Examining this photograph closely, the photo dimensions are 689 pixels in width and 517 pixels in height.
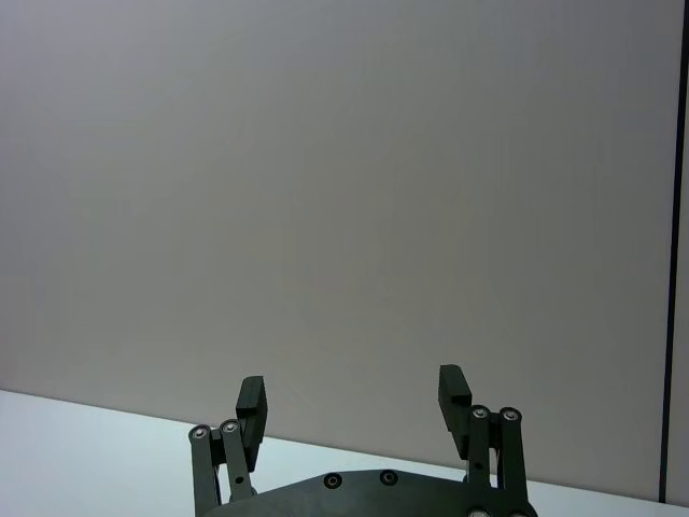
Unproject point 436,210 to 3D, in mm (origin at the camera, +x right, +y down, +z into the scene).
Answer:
(81, -42, 368)

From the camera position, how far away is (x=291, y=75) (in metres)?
0.38

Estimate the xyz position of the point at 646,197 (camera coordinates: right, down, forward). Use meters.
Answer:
(0.220, -0.044, 0.304)

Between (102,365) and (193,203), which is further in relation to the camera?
(102,365)

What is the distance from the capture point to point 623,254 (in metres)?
0.32

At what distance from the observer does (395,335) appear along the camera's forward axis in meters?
0.42

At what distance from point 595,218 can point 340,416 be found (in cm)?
32.9

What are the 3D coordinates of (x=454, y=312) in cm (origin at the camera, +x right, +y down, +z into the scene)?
(10.3, 5.0, 39.0)

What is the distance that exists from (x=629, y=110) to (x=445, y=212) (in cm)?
14.8

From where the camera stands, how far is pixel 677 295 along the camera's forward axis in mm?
315

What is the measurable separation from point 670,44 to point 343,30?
0.760 ft

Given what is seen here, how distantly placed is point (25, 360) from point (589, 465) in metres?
0.83

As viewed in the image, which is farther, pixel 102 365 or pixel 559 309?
pixel 102 365

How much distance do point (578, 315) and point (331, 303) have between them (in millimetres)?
227

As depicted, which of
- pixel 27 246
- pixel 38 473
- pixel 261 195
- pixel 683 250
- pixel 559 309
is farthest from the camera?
pixel 27 246

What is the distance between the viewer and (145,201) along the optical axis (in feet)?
1.63

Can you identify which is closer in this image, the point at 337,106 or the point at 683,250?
the point at 683,250

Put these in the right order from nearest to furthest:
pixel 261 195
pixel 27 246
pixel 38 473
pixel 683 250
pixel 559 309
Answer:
pixel 683 250 → pixel 559 309 → pixel 261 195 → pixel 38 473 → pixel 27 246

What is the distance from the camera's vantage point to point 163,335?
0.56 meters

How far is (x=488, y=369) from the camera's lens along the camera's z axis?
39.4 cm

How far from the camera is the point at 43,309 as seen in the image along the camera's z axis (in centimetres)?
64.2

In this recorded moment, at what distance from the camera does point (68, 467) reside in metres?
0.52

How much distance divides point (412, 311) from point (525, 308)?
0.10 meters
